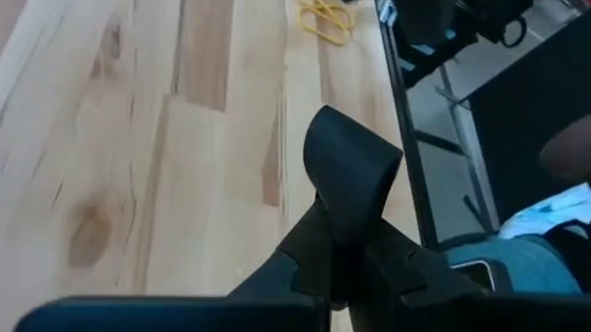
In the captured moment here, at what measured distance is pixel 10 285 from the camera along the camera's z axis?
17.7 cm

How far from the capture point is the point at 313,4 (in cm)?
39.9

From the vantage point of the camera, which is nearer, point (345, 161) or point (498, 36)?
point (345, 161)

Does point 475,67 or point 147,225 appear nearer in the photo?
point 147,225

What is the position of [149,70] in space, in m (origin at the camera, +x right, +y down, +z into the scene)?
(-0.098, -0.064, 0.262)

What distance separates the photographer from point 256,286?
61 millimetres

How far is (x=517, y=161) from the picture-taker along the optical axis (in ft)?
6.215

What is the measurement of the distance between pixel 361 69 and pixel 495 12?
34.4cm

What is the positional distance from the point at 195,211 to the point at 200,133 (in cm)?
5.5

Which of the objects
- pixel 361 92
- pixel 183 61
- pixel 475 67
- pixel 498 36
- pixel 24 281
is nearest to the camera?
pixel 24 281

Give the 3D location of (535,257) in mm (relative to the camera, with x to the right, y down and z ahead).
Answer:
(335, 127, 542)

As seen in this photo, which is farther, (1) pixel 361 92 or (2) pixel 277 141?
(1) pixel 361 92

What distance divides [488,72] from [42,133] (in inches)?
110.61

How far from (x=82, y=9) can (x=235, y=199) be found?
0.525 feet

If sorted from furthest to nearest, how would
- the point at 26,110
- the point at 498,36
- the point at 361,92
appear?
the point at 498,36
the point at 361,92
the point at 26,110

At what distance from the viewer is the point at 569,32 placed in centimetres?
178.7

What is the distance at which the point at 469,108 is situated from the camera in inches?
89.53

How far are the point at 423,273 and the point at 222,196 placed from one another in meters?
0.199

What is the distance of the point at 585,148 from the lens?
688mm

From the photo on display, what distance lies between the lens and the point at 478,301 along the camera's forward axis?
0.038 metres

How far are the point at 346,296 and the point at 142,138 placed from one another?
18.9 cm

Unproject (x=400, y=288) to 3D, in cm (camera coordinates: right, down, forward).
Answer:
(1.6, 1.9, 6.1)

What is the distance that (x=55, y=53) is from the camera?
9.11 inches
